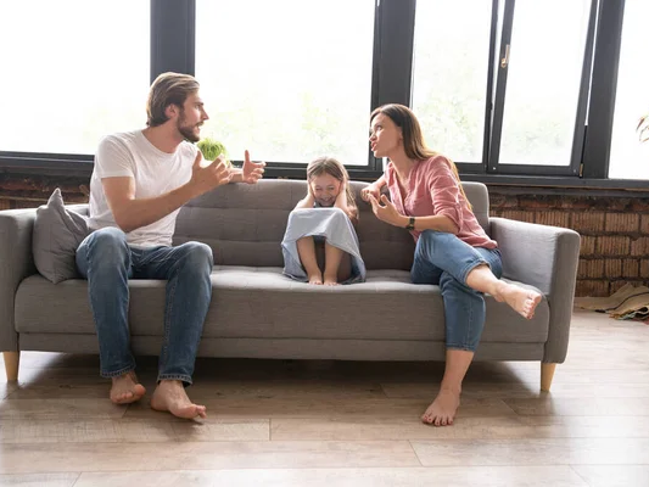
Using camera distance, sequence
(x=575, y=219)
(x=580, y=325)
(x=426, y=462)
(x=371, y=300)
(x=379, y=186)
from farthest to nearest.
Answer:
(x=575, y=219), (x=580, y=325), (x=379, y=186), (x=371, y=300), (x=426, y=462)

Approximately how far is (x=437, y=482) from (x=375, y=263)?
135cm

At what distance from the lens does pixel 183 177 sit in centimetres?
240

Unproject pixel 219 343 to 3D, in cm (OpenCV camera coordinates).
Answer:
(-38, 36, 209)

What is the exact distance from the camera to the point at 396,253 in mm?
2717

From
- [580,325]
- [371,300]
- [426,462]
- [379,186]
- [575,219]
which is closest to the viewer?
[426,462]

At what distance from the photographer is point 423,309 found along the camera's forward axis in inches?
83.2

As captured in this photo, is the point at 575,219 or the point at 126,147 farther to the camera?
the point at 575,219

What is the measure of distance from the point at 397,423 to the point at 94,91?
2979 millimetres

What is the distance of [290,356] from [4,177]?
8.51 feet

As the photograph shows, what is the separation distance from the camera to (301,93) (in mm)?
3804

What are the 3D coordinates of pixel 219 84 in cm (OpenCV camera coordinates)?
(-69, -104, 377)

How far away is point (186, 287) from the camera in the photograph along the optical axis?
1957mm

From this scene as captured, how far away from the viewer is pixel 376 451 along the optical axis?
64.7 inches

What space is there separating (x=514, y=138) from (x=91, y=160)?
2791 mm

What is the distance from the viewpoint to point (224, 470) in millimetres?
1491

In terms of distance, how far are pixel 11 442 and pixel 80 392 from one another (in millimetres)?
405

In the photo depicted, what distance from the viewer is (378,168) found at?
3859 millimetres

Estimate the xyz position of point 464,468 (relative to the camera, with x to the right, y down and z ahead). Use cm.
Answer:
(38, 61, 156)

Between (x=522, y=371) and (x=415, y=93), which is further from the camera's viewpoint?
(x=415, y=93)

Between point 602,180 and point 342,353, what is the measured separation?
8.48 feet

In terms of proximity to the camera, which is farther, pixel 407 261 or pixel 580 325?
pixel 580 325

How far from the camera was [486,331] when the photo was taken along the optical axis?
2.14 metres
